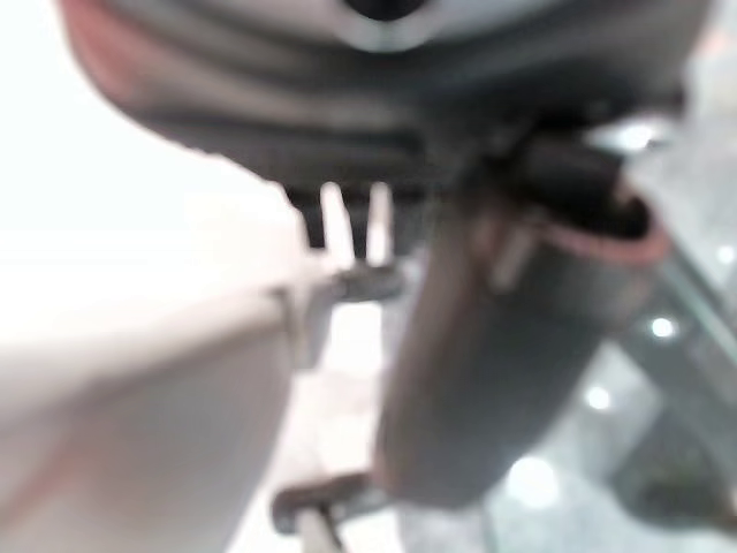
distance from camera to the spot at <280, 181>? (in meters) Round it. 0.08 meters
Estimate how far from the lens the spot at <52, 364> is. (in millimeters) 55 millimeters
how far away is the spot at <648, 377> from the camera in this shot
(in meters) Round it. 0.20 meters
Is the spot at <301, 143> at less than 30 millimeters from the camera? No
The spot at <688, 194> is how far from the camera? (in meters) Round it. 0.18 meters
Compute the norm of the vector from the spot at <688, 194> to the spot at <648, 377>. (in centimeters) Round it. 10 centimeters
